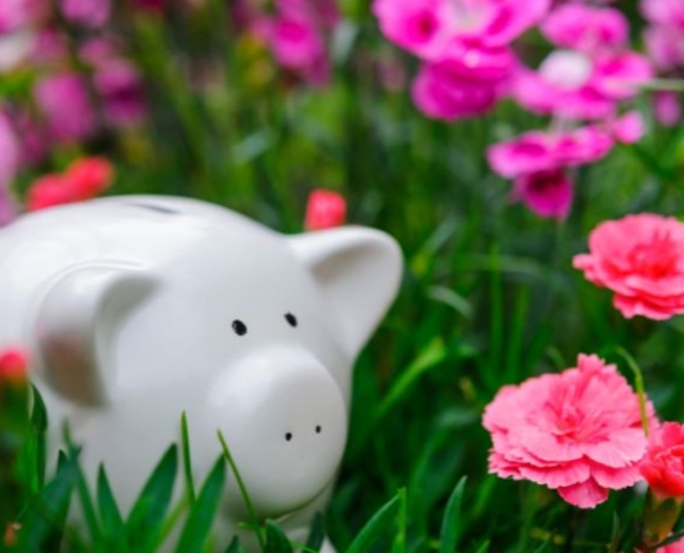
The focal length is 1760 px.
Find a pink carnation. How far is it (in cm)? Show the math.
Location: (570, 432)
Edge pixels: (485, 427), (644, 436)
Size in pixels = √((644 − 485)² + (436 − 427)²) = 159 px
Actual size ≈ 3.9 cm
Distance = focal length × actual size ÷ size in pixels = 1760 × 3.9 ÷ 159 = 43.2 cm
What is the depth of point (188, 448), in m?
0.440
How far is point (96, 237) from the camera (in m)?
0.464
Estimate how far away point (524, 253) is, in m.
0.633
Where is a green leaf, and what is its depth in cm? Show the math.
Location: (39, 436)
Edge pixels: (33, 386), (40, 488)
Size in pixels = √((40 − 33)² + (488 − 386)²) = 102 px
Actual size ≈ 2.5 cm
Distance = focal length × actual size ÷ size in pixels = 1760 × 2.5 ÷ 102 = 43.1 cm
